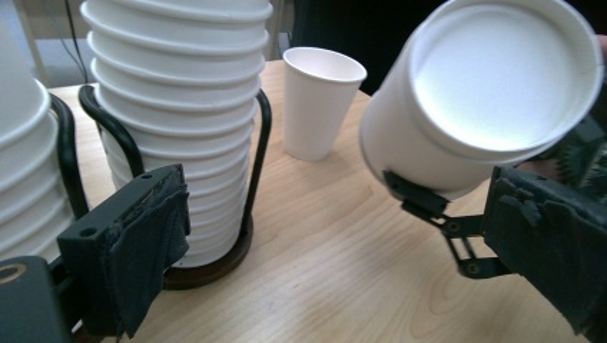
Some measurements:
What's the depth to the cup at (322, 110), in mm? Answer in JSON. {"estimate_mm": 322}
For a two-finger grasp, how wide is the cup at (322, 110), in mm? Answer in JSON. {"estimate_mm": 71}
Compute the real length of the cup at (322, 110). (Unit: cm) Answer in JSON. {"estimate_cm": 12.4}
